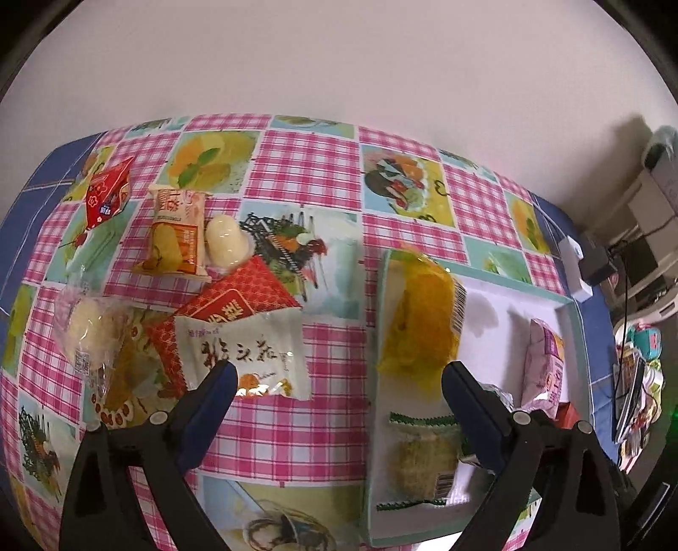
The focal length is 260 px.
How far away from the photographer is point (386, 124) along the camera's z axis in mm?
316

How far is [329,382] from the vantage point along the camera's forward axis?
0.18 metres

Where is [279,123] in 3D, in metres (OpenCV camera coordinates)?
(-0.077, -0.222, 0.288)

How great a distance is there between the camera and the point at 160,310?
0.17 meters

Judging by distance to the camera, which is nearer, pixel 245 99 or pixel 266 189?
pixel 266 189

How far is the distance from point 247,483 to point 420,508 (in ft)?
0.41

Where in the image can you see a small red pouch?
(106, 197)

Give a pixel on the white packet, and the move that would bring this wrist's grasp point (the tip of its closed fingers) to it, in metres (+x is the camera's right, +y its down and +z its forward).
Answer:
(246, 356), offset (-0.057, 0.006, 0.022)

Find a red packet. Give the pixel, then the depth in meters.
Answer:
(237,297), 0.185 meters

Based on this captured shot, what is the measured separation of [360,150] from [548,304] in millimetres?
310

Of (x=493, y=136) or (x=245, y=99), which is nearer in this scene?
(x=245, y=99)

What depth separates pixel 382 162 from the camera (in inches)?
11.48

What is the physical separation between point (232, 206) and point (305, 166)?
9.4 centimetres

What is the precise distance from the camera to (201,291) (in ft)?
0.59

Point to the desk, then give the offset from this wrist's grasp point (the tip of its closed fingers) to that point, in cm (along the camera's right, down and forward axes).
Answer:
[305,428], offset (-2.2, 6.0, 3.2)

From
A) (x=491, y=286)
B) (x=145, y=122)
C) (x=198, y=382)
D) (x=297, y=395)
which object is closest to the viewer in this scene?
(x=198, y=382)

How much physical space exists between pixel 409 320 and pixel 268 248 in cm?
13.2

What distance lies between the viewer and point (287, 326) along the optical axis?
0.17m

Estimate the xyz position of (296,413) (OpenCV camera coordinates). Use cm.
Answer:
(-2.9, 8.5, 16.6)

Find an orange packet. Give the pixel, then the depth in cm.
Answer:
[176,231], 17.1 cm

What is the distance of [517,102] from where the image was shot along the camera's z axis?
24.5 centimetres

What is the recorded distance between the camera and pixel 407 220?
10.43 inches
